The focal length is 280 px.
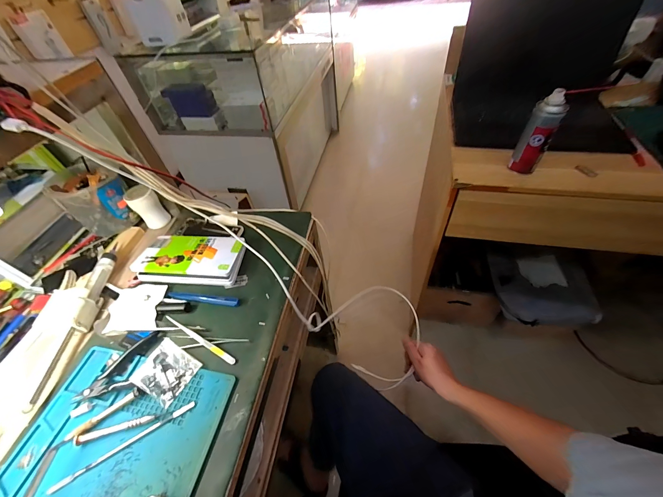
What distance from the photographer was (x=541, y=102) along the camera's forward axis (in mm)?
507

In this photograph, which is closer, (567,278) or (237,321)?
(237,321)

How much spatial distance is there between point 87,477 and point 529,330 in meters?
1.400

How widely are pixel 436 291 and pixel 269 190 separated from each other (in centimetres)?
88.0

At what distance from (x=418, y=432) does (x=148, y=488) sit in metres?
0.445

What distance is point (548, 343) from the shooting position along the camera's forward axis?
3.762ft

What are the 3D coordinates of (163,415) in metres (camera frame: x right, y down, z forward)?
(-0.221, 0.220, 0.367)

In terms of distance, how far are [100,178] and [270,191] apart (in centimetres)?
86.7

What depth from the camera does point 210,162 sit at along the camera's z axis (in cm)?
133.2

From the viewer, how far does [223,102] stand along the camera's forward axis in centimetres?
111.2

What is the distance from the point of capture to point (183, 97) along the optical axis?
43.40 inches

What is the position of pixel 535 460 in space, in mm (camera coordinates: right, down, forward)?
(286, 298, 393)

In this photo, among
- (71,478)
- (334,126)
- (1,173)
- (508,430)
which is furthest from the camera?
(334,126)

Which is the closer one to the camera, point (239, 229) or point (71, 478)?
point (71, 478)

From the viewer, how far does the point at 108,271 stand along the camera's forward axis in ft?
1.688

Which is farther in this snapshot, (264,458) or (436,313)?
(436,313)

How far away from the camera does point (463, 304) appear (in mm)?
1073

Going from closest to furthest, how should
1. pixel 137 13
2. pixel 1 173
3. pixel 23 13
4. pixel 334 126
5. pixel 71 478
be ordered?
pixel 71 478, pixel 1 173, pixel 137 13, pixel 23 13, pixel 334 126

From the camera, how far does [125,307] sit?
18.68 inches

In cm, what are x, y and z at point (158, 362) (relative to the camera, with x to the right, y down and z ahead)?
(-24.5, 16.3, 39.7)

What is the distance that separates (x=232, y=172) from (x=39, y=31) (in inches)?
35.00

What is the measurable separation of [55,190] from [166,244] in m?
0.232

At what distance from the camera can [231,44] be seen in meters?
1.231
